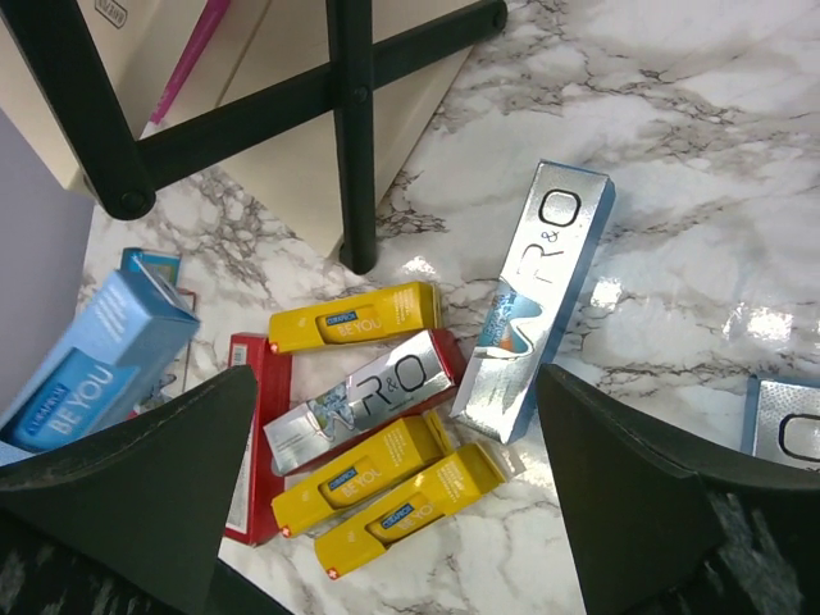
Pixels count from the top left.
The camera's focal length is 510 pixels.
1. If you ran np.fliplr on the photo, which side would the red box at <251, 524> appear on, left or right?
right
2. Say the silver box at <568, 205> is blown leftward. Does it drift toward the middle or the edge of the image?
the middle
